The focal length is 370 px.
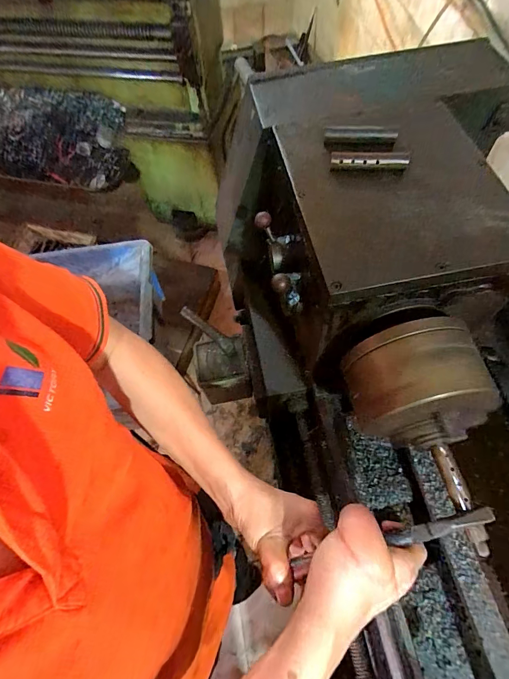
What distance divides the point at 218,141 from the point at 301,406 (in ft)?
4.299

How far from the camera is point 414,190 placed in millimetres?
355

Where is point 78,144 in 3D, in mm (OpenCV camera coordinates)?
(-807, -892, 1680)

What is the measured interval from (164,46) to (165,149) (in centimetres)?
37.3

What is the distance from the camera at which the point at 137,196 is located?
1809 millimetres

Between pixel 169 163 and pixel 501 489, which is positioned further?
pixel 169 163

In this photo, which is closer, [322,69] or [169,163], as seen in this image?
[322,69]

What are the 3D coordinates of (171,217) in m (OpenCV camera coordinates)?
(-0.409, -0.602, 1.812)

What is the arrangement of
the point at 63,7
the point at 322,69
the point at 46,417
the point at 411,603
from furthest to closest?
the point at 63,7 > the point at 322,69 > the point at 411,603 > the point at 46,417

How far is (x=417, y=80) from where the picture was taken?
1.457ft

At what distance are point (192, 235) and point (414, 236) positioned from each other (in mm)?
1627

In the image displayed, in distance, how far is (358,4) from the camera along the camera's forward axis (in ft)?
5.245

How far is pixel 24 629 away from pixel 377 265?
32.4 centimetres

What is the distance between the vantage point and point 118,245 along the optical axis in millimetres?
736

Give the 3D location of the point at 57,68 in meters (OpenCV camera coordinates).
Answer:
(-0.701, -0.961, 1.302)

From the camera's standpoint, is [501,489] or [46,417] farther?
[501,489]

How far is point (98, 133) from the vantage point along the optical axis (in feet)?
5.538

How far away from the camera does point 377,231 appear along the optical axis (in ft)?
1.124

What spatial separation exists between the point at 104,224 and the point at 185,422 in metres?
1.915

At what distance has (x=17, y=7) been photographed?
3.740ft

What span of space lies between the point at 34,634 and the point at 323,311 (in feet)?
0.991

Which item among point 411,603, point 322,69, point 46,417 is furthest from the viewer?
point 322,69

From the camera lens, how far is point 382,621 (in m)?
0.369
